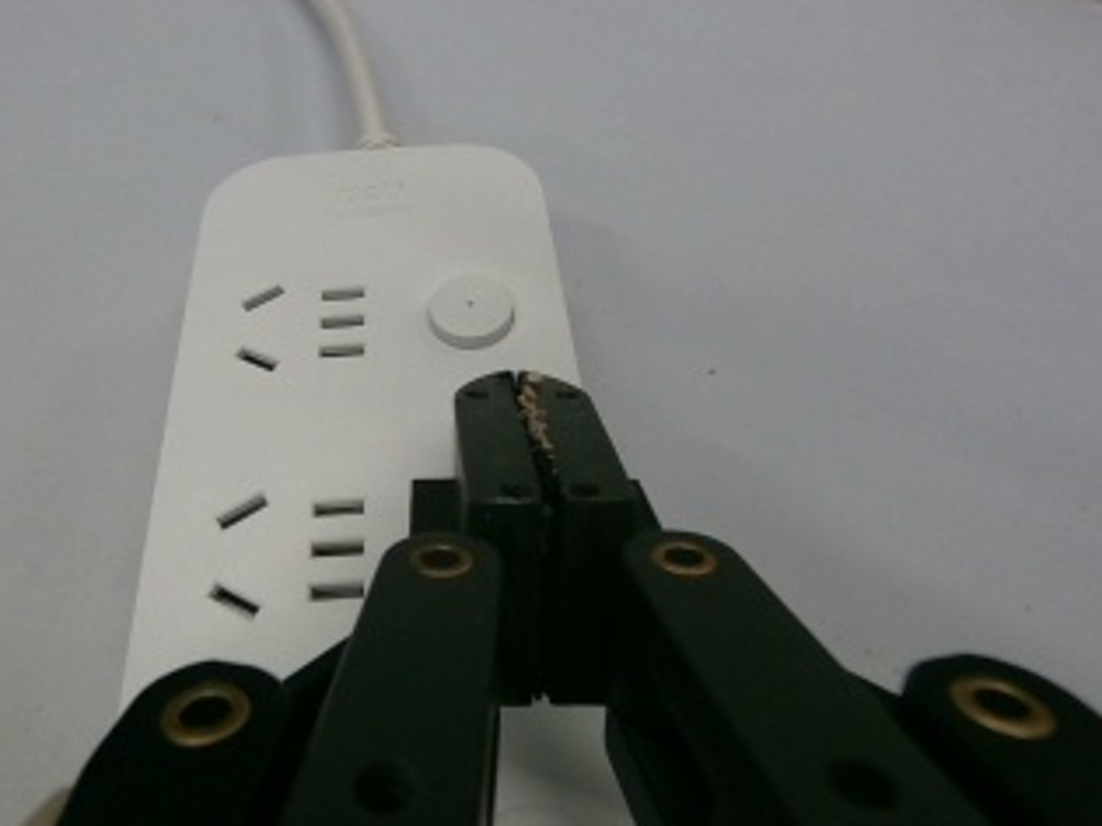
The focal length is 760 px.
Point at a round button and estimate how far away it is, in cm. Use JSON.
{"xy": [470, 316], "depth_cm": 12.6}
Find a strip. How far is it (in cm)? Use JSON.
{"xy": [306, 421], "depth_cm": 11.9}
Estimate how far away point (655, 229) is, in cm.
18.4
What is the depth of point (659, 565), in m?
0.070
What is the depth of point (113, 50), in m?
0.241
